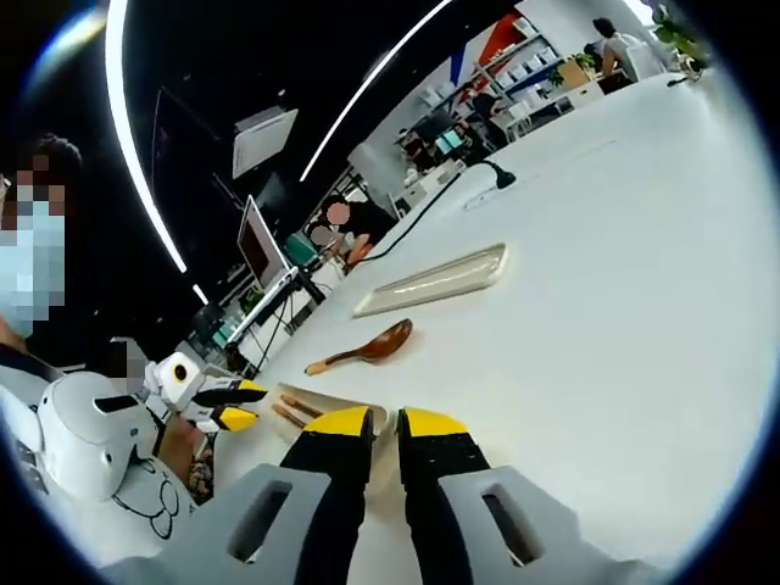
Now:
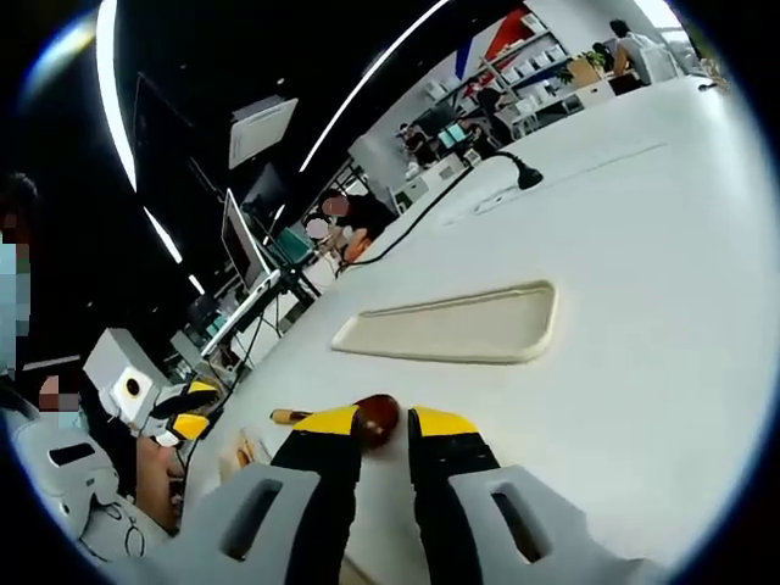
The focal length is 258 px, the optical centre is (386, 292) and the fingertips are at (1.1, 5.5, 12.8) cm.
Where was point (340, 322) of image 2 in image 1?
[358, 299]
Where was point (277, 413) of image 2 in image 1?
[311, 367]
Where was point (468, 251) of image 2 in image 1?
[456, 237]
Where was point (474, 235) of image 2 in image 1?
[463, 229]
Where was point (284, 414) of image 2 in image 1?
[319, 366]
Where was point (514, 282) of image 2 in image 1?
[484, 247]
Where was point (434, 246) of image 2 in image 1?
[431, 240]
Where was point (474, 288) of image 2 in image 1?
[457, 256]
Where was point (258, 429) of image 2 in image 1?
[294, 383]
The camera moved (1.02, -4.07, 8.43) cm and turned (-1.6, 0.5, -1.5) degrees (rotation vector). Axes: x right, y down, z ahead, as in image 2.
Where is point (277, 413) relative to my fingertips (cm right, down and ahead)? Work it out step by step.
Match in image 1: (311, 367)
Lens distortion: too large to triangulate
Depth ≈ 22.1 cm
Right of the camera ≈ -10.9 cm
Down from the camera ≈ 12.2 cm
Offset = (right, down, depth) − fingertips = (-10.9, 12.2, 22.1) − (1.1, 5.5, 12.8) = (-12.0, 6.7, 9.3) cm
Would closing now pinch that exact spot? no
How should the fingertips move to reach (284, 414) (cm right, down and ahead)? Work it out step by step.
Match in image 1: (319, 366)
Lens distortion: too large to triangulate
Depth ≈ 21.1 cm
Right of the camera ≈ -9.6 cm
Down from the camera ≈ 11.6 cm
Offset = (right, down, depth) − fingertips = (-9.6, 11.6, 21.1) − (1.1, 5.5, 12.8) = (-10.7, 6.1, 8.3) cm
Would closing now pinch that exact spot? no
